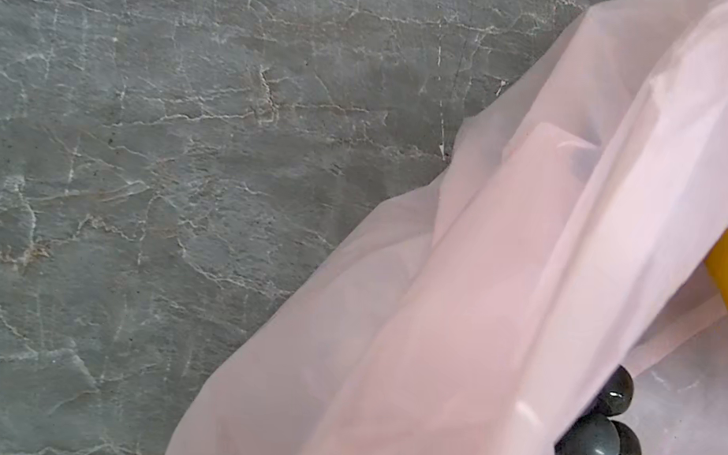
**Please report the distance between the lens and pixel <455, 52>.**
roughly 23.4 cm

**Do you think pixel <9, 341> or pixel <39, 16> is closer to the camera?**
pixel <9, 341>

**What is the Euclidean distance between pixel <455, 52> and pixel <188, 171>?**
roughly 12.2 cm

